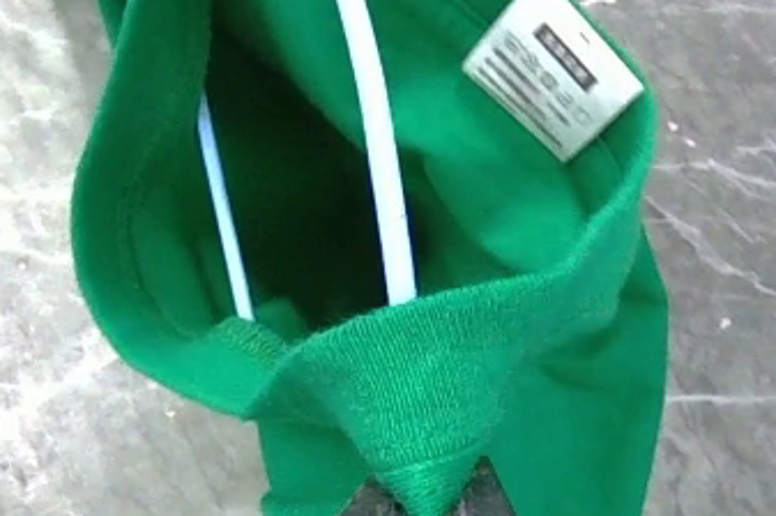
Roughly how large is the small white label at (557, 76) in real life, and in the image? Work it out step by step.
Physical size ≈ 3.1 cm
Edges: (500, 19), (606, 125)
Apparent size = √((606 - 500)² + (125 - 19)²) = 150 px
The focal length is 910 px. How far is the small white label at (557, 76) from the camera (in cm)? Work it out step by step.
Distance = focal length · physical size / apparent size = 910 · 3.1 / 150 = 18.8 cm
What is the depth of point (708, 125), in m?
0.416
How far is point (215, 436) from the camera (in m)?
0.379
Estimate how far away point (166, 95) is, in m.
0.206
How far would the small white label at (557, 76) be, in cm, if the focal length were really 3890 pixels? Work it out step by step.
Distance = focal length · physical size / apparent size = 3890 · 3.1 / 150 = 80.4 cm
